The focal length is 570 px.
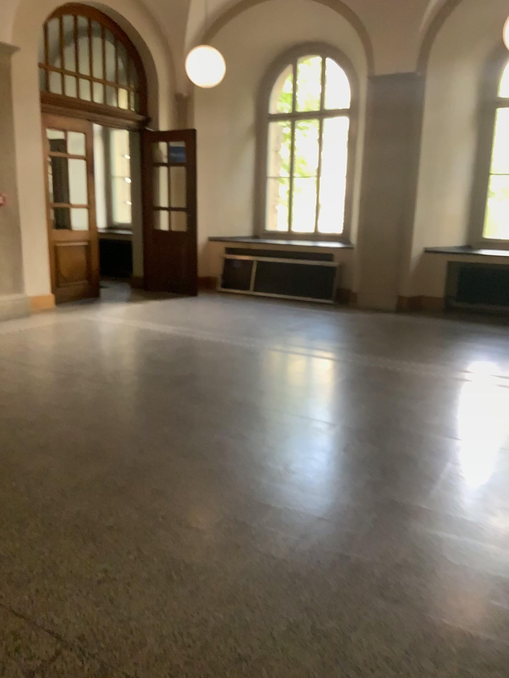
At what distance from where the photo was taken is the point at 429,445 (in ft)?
11.8

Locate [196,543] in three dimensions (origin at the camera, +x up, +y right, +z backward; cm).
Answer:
(-94, -25, -252)

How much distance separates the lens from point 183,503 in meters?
2.85

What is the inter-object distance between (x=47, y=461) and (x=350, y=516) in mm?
1742

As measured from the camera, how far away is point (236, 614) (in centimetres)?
209

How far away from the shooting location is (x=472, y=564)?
95.1 inches

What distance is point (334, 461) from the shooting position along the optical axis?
11.0 ft

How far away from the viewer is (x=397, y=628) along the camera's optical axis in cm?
204

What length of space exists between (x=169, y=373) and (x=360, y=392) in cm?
161

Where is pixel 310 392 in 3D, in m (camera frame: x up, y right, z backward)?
(-0.48, 0.45, -4.56)

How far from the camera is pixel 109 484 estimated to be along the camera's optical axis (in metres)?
3.01

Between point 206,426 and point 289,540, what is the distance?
1.38 metres

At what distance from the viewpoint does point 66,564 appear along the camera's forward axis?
92.4 inches

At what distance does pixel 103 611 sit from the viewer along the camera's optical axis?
6.84 feet

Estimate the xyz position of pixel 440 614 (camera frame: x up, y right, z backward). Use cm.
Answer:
(-105, 69, -211)

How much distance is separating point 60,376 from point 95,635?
3.08m

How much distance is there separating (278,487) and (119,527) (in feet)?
2.82
